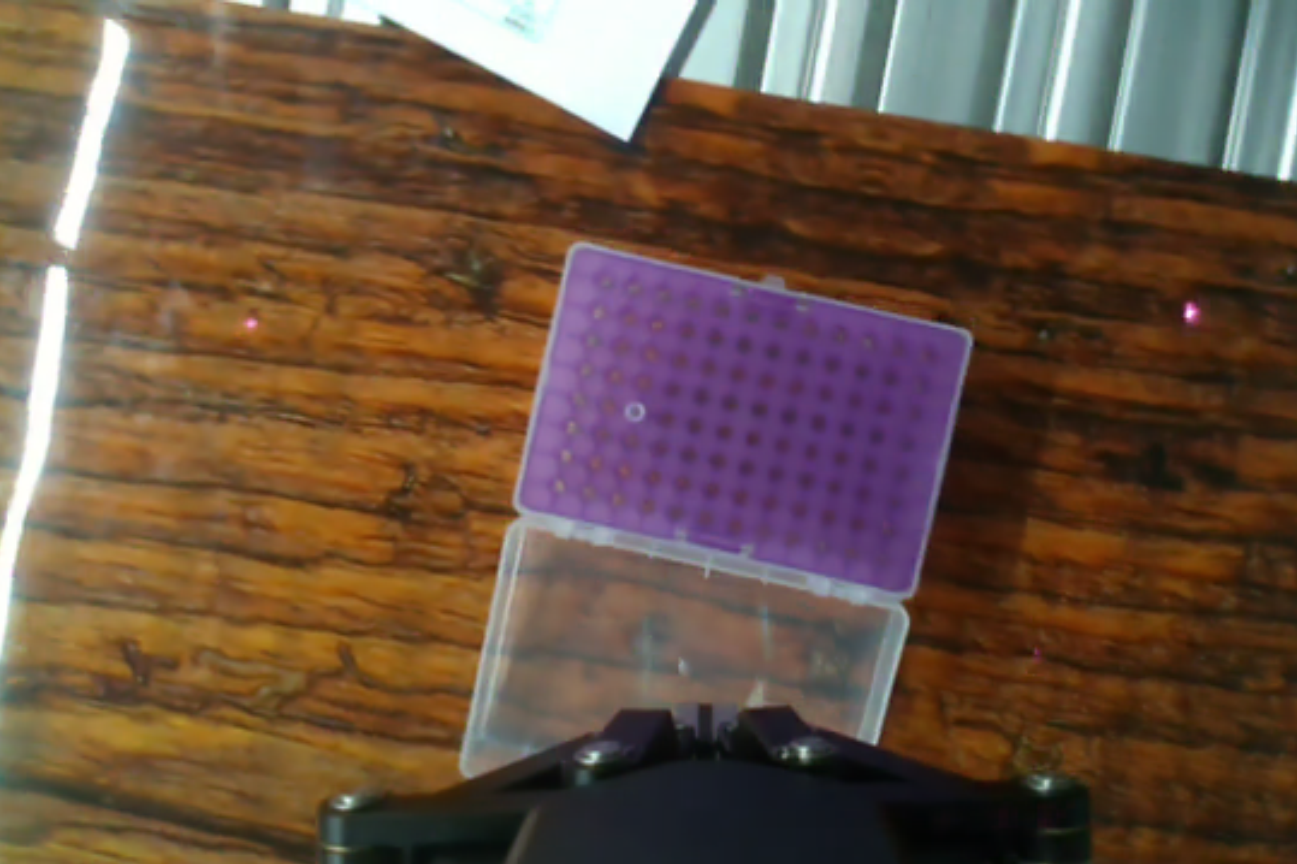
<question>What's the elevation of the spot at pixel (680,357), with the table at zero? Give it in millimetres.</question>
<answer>45 mm</answer>
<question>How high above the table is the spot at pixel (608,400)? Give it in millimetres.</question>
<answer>44 mm</answer>
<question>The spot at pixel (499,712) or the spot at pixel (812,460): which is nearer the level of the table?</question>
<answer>The spot at pixel (499,712)</answer>
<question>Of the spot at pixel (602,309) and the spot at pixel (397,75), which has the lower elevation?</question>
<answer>The spot at pixel (397,75)</answer>
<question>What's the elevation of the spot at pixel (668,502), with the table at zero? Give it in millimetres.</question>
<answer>44 mm</answer>
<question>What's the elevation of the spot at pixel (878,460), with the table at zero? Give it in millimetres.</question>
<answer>45 mm</answer>
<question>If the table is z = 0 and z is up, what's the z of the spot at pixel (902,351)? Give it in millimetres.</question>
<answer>46 mm</answer>
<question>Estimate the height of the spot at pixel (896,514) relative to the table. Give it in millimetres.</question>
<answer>45 mm</answer>
